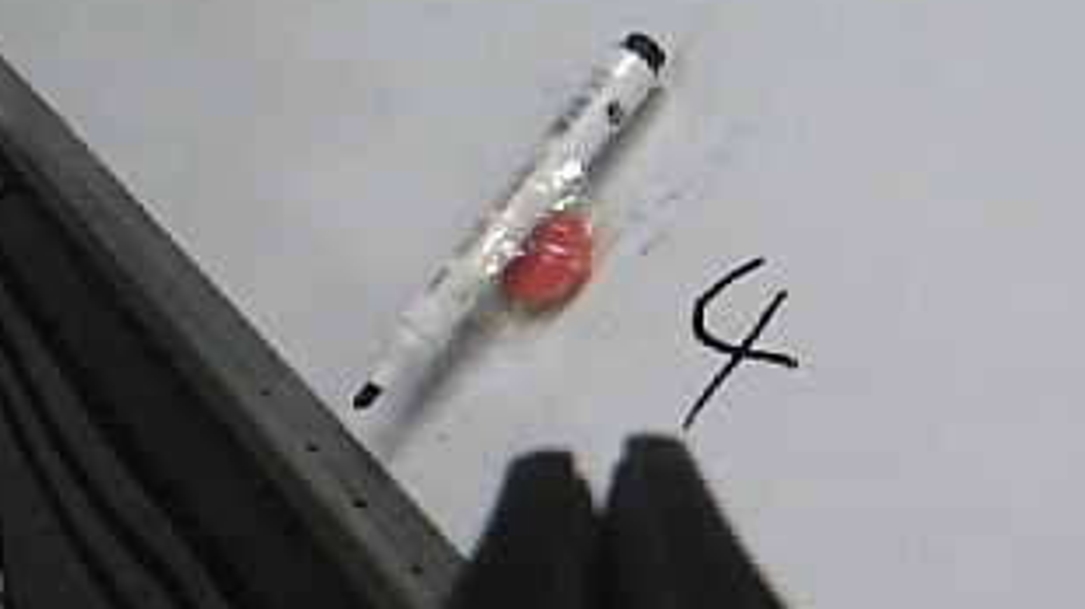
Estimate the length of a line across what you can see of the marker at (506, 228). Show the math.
True span ≈ 13.2 cm
Endpoints: (365, 407), (655, 42)
Span in pixels = √((655 − 365)² + (407 − 42)²) = 466 px
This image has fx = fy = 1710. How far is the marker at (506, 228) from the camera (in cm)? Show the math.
Distance from the camera = focal length × true span / span in pixels = 1710 × 13.2 / 466 = 48.4 cm
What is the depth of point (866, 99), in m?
0.449
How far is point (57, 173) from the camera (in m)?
0.643
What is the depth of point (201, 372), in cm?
53.3
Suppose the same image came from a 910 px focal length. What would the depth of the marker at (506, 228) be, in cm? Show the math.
Distance from the camera = focal length × true span / span in pixels = 910 × 13.2 / 466 = 25.8 cm
